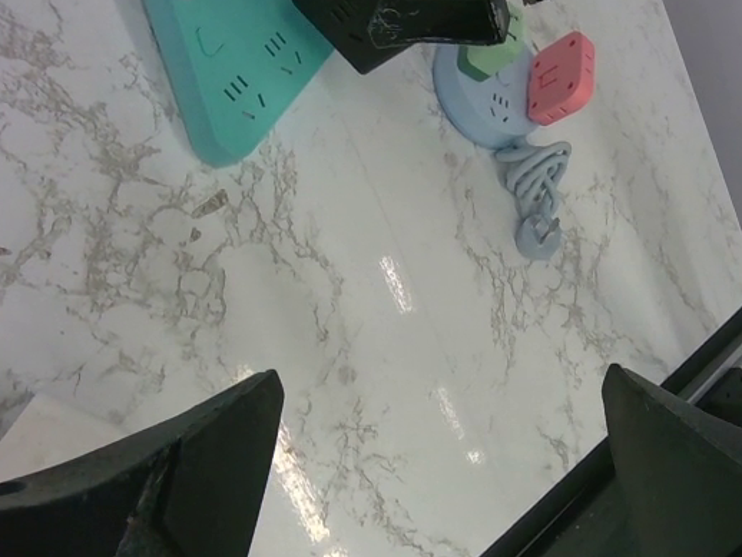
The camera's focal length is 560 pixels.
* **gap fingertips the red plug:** 358 millimeters
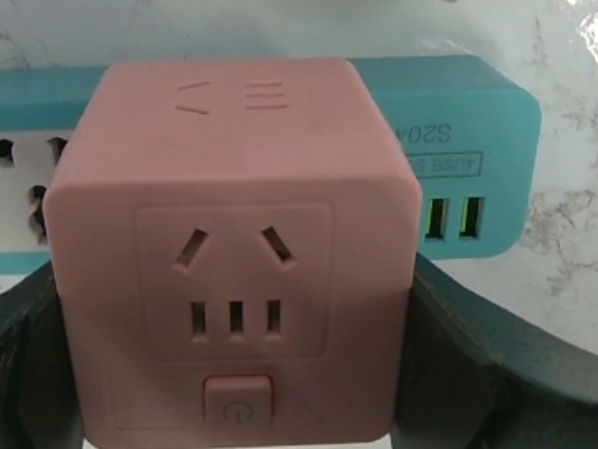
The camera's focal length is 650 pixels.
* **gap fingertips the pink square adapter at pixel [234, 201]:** 51 millimeters
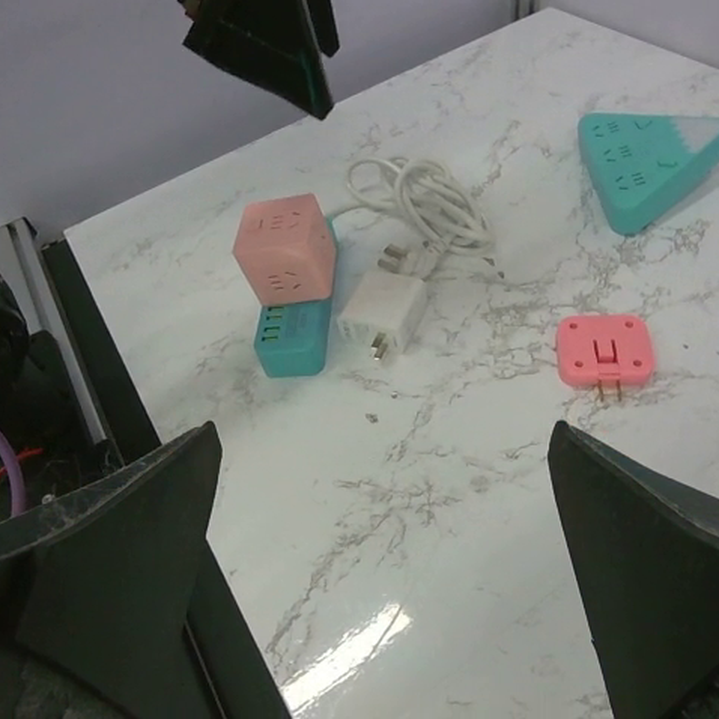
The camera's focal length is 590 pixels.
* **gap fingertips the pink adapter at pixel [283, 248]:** 303 millimeters
